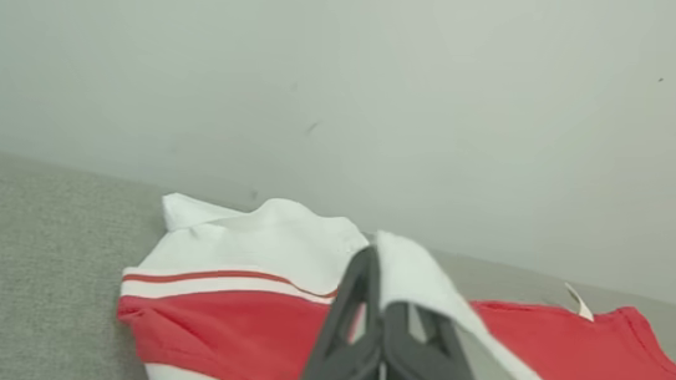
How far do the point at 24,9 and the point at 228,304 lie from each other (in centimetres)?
37.5

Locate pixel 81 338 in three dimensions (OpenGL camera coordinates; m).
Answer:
(-0.103, -0.060, -0.251)

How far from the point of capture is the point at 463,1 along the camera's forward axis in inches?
24.17

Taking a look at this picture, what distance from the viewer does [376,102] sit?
2.118 ft

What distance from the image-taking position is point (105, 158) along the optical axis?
0.60m

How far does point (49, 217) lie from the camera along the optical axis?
319mm

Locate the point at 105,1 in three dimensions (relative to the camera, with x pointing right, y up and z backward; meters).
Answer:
(-0.197, 0.160, -0.532)

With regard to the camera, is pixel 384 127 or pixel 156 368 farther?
pixel 384 127

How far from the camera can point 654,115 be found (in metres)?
0.75

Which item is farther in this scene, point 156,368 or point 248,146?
point 248,146

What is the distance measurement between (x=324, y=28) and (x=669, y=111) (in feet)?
1.54

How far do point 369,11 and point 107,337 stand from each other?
0.43 meters

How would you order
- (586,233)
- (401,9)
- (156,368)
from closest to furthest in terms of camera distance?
1. (156,368)
2. (401,9)
3. (586,233)

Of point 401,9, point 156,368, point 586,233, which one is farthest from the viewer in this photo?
point 586,233

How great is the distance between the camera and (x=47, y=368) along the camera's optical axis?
0.23m

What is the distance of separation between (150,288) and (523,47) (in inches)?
20.36

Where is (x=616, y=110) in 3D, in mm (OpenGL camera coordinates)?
(345, 99, -733)

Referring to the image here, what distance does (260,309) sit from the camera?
11.39 inches

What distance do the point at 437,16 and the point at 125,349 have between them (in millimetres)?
473

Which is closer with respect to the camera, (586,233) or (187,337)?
(187,337)

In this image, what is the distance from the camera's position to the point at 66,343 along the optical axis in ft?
0.80

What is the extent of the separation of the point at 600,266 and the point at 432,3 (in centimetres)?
49.0

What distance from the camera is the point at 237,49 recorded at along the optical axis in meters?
0.58
